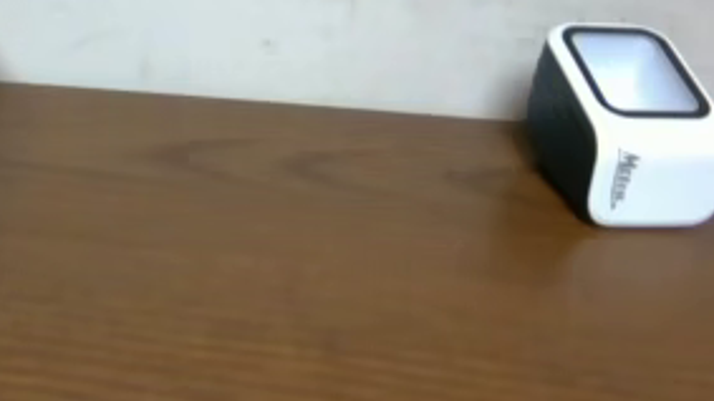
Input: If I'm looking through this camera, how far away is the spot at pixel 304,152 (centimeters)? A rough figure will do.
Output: 56cm, roughly.
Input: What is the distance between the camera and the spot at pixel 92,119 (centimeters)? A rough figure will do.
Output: The camera is 56cm from the spot at pixel 92,119.
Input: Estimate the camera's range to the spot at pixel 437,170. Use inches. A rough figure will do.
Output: Roughly 22in.
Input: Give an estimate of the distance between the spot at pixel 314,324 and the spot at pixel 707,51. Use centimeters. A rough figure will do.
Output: The distance is about 41cm.
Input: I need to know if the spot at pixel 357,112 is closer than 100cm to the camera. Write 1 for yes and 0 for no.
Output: 1
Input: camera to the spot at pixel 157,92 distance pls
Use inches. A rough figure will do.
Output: Looks like 24in.
